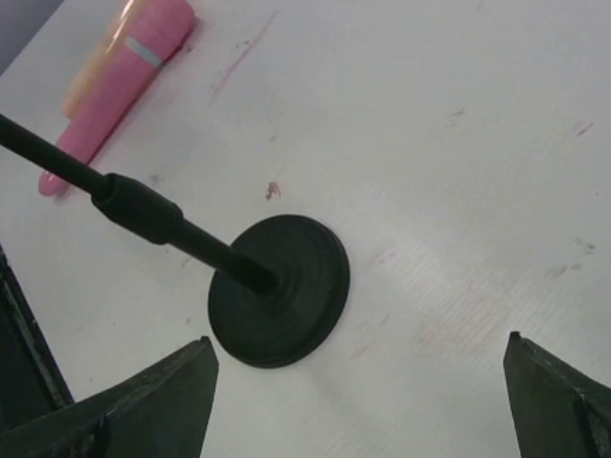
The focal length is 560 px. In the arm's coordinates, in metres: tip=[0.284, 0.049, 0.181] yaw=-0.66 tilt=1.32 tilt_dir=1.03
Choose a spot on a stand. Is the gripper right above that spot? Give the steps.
Stand: pixel (279, 289)
Going straight down, the gripper lands at: (506, 439)
Offset right in the picture ≈ -0.138 m
Offset up in the picture ≈ 0.104 m
Picture right, in the arm's axes = (cos(yaw), sin(yaw)) = (cos(-0.66), sin(-0.66)) = (0.790, -0.613)
Picture up, in the arm's axes = (-sin(yaw), cos(yaw)) = (0.613, 0.790)
Move = offset right × picture right + offset up × picture up = -0.138 × (0.790, -0.613) + 0.104 × (0.613, 0.790) = (-0.045, 0.167) m
New position = tip + move = (0.284, 0.049) + (-0.045, 0.167) = (0.239, 0.216) m
Distance to move = √((-0.045)² + 0.167²) = 0.173 m
Lined up (within 0.02 m)? 0.173 ≥ 0.02, so no
